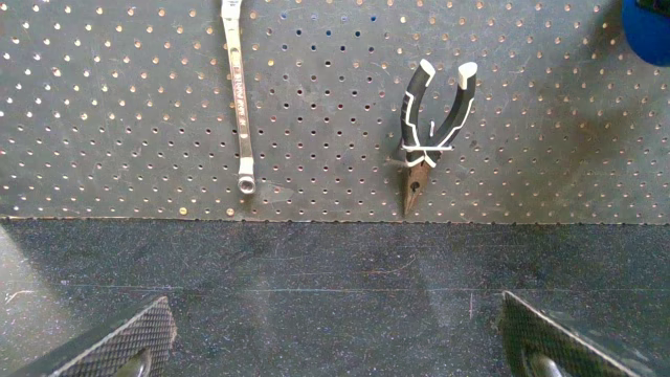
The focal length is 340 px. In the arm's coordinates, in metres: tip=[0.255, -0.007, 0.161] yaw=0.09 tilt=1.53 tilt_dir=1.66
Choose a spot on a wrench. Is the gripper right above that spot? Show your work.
Wrench: pixel (240, 94)
Spot straight below the gripper: below the image
Gap right in the image ≈ -0.095 m
Gap up in the image ≈ 0.237 m
Image right, in the arm's axes = (cos(yaw), sin(yaw)) = (cos(0.09), sin(0.09)) = (0.996, 0.090)
Image up, in the arm's axes = (-sin(yaw), cos(yaw)) = (-0.090, 0.996)
Move = gap right × image right + gap up × image up = -0.095 × (0.996, 0.090) + 0.237 × (-0.090, 0.996) = (-0.116, 0.228) m
New position = tip + move = (0.255, -0.007) + (-0.116, 0.228) = (0.139, 0.221) m
Length of the move = √((-0.116)² + 0.228²) = 0.256 m
Lined up (within 0.02 m)? 0.256 ≥ 0.02, so no
